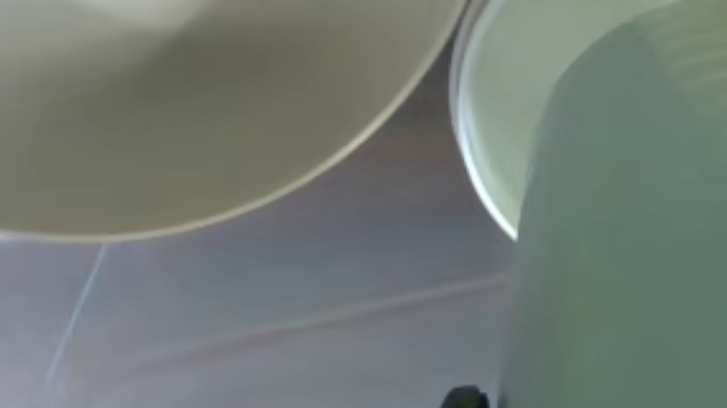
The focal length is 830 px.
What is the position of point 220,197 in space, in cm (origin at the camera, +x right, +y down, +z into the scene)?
(-3.4, -0.2, 21.5)

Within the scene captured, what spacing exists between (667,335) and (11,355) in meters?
0.297

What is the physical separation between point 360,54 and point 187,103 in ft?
0.176

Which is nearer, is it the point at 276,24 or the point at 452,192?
the point at 276,24

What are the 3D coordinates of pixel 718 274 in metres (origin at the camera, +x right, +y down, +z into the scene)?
(0.034, 0.007, 0.076)

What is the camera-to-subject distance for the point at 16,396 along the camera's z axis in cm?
33.3

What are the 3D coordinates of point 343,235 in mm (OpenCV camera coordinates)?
(-6, 11, 304)

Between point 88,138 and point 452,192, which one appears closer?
point 88,138

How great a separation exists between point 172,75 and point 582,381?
0.190 metres

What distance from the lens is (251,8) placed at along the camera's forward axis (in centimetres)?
23.9

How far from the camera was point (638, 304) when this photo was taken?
79 millimetres

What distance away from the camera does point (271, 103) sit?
0.227 metres

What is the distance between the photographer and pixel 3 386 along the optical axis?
0.331 m

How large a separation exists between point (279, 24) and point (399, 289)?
0.117 m

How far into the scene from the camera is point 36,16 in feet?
0.801

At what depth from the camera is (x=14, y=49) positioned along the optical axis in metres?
0.243

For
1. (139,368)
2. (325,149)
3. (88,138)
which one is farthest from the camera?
(139,368)

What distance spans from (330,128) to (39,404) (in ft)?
0.617

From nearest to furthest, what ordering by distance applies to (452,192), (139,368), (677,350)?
(677,350)
(452,192)
(139,368)

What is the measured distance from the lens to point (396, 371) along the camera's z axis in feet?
1.067

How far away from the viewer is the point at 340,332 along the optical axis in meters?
0.319

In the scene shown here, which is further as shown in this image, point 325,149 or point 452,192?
point 452,192

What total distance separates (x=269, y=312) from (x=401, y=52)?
0.144 metres
